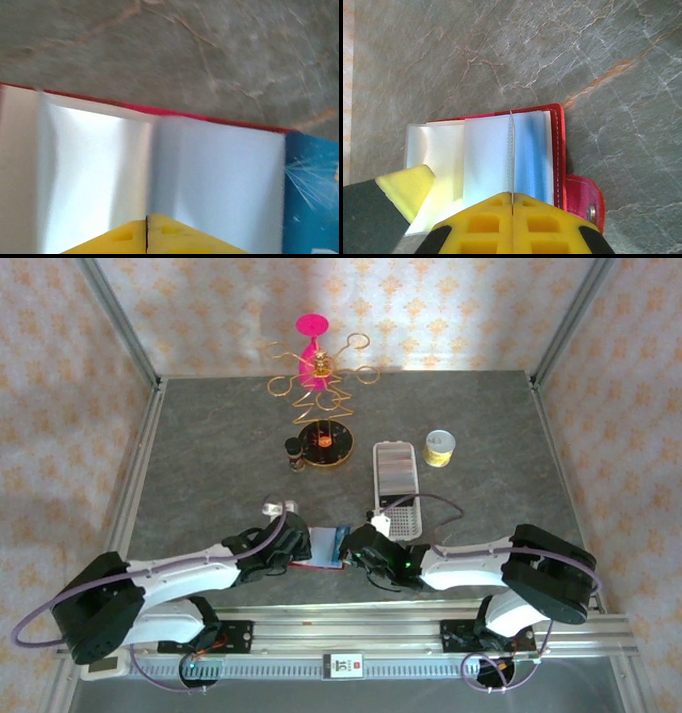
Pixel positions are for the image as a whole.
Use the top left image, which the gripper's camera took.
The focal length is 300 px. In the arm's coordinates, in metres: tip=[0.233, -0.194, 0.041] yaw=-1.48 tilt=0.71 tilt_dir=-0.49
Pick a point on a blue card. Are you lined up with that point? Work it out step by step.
Blue card: pixel (333, 197)
Where the gripper would land, going straight down: (122, 216)
Error right in the image ≈ 0.080 m
Error up in the image ≈ 0.007 m
Image right, in the arm's axes = (cos(yaw), sin(yaw)) = (cos(-1.48), sin(-1.48)) = (0.091, -0.996)
Image up, in the arm's axes = (-sin(yaw), cos(yaw)) = (0.996, 0.091)
Move = error right * image right + error up * image up = 0.080 * (0.091, -0.996) + 0.007 * (0.996, 0.091) = (0.014, -0.079) m
New position = tip + move = (0.233, -0.194) + (0.014, -0.079) = (0.247, -0.273) m
Length of the move = sqrt(0.014^2 + (-0.079)^2) = 0.080 m
Lined up (within 0.02 m)? 0.080 >= 0.02, so no
